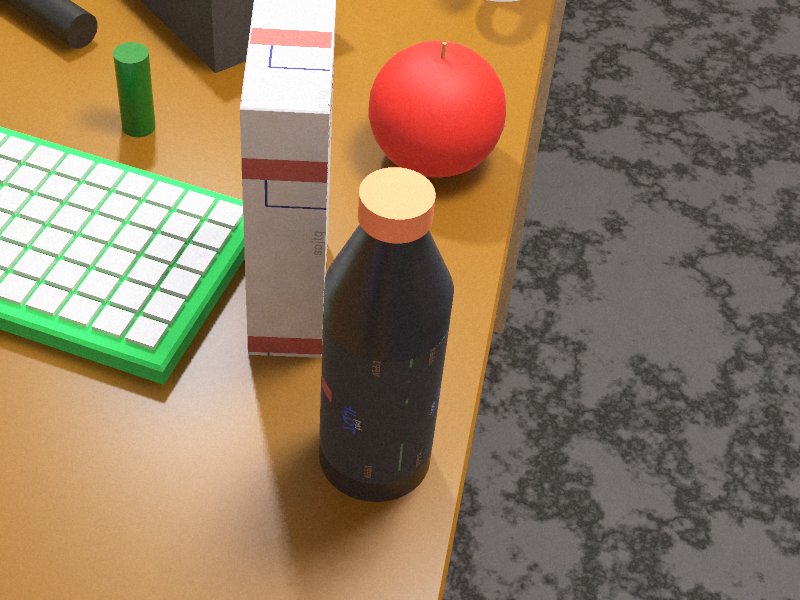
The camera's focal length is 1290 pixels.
[request] Which one is less deep in the scene, the spot at pixel 794,92 or the box at 287,173?
Options: the spot at pixel 794,92 | the box at 287,173
[reply] the box at 287,173
[request] Which one is less deep in the scene, the bottle at 384,342 or the cylinder at 134,89?
Options: the bottle | the cylinder
[reply] the bottle
[request] Which one is less deep in the scene, the spot at pixel 789,216 or the spot at pixel 92,355?
Options: the spot at pixel 789,216 | the spot at pixel 92,355
[reply] the spot at pixel 92,355
[request] Which one is less deep in the scene, the spot at pixel 386,228 or the spot at pixel 90,207?
Options: the spot at pixel 90,207 | the spot at pixel 386,228
[reply] the spot at pixel 386,228
[request] Which one is less deep in the scene, the spot at pixel 316,388 or the spot at pixel 337,54?
Options: the spot at pixel 337,54 | the spot at pixel 316,388
[reply] the spot at pixel 316,388
[request] Estimate the distance that separates the bottle at 384,342 and the cylinder at 134,89.
Options: 12.0 inches | 48.8 inches | 24.2 inches
[reply] 12.0 inches
